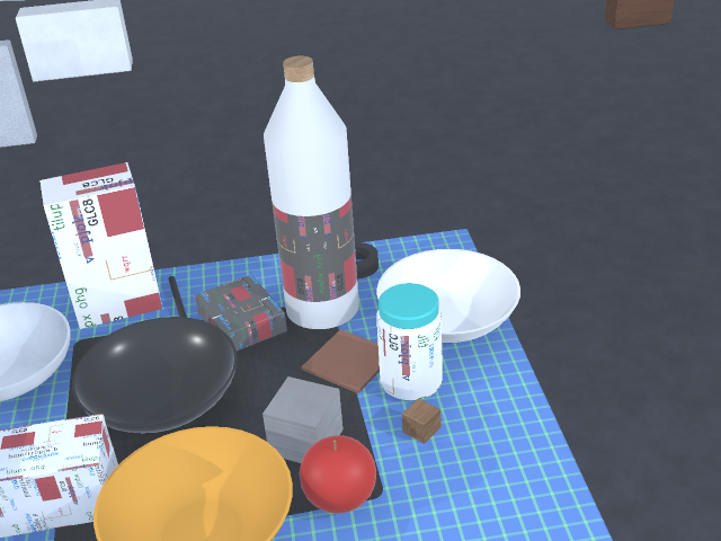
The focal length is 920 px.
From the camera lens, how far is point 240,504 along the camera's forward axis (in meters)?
0.859

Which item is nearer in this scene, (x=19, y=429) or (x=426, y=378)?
(x=19, y=429)

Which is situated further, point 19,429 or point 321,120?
point 321,120

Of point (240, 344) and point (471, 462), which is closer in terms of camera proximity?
point (471, 462)

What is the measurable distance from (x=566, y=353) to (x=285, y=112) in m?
1.361

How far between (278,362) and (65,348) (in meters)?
0.233

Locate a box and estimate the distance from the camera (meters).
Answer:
[101, 244], 1.049 meters

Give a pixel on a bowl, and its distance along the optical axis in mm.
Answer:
[460, 289], 1110 mm

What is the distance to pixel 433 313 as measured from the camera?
91.2 cm

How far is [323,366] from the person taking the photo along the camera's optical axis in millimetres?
1013

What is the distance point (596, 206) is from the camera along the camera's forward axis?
2.643 metres

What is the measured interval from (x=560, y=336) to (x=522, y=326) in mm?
95

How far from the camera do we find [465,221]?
261.8 cm

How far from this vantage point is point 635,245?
2.475m

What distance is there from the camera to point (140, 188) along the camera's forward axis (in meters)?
2.878

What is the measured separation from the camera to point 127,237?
1056mm

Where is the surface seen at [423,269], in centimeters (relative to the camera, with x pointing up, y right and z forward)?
(0.1, 7.6, 111.5)

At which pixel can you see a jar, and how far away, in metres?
[409,340], 0.915 metres

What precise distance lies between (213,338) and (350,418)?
0.185 meters

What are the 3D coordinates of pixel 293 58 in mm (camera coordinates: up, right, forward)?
(216, -68, 939)
